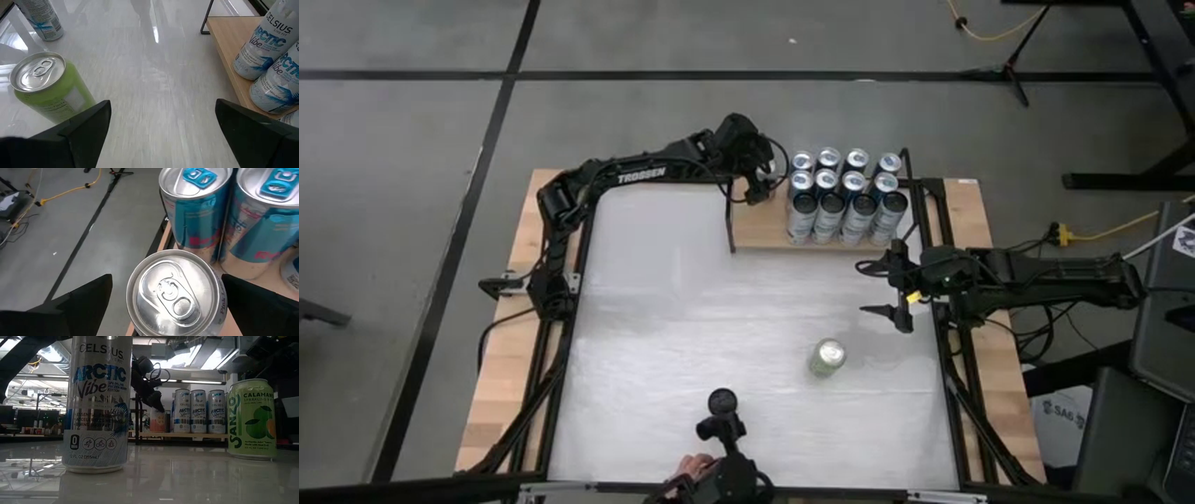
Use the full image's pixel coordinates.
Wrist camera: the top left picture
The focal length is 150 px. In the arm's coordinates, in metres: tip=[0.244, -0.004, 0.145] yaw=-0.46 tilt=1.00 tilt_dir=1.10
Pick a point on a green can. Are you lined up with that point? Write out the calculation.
Green can: pixel (44, 88)
Where the gripper would land if lowered vertically: (155, 156)
Error right in the image ≈ -0.116 m
Error up in the image ≈ 0.036 m
Image right, in the arm's axes = (cos(yaw), sin(yaw)) = (cos(-0.46), sin(-0.46)) = (0.896, -0.444)
Image up, in the arm's axes = (-sin(yaw), cos(yaw)) = (0.444, 0.896)
Move = error right × image right + error up × image up = -0.116 × (0.896, -0.444) + 0.036 × (0.444, 0.896) = (-0.088, 0.084) m
Goal = tip + move = (0.244, -0.004) + (-0.088, 0.084) = (0.156, 0.080) m
Length of the move = √((-0.088)² + 0.084²) = 0.122 m
Lined up (within 0.02 m)? 0.122 ≥ 0.02, so no
